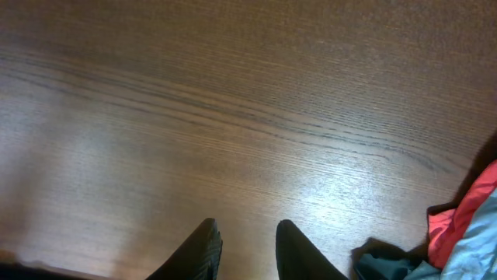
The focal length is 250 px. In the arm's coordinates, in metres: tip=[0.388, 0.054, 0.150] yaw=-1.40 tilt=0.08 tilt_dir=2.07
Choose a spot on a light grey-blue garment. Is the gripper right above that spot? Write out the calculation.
Light grey-blue garment: at (471, 265)
Spot straight below the gripper: (259, 102)
Gap right in the image ≈ 0.227 m
Gap up in the image ≈ -0.160 m
Image right, in the arm's axes = (cos(yaw), sin(yaw)) = (cos(-1.40), sin(-1.40)) = (0.170, -0.985)
Image up, in the arm's axes = (-sin(yaw), cos(yaw)) = (0.985, 0.170)
Move = gap right · image right + gap up · image up = 0.227 · (0.170, -0.985) + (-0.160) · (0.985, 0.170) = (-0.119, -0.251) m
New position = tip + move = (0.388, 0.054) + (-0.119, -0.251) = (0.269, -0.197) m
Length of the move = √((-0.119)² + (-0.251)²) = 0.278 m
Lined up (within 0.02 m)? 0.278 ≥ 0.02, so no
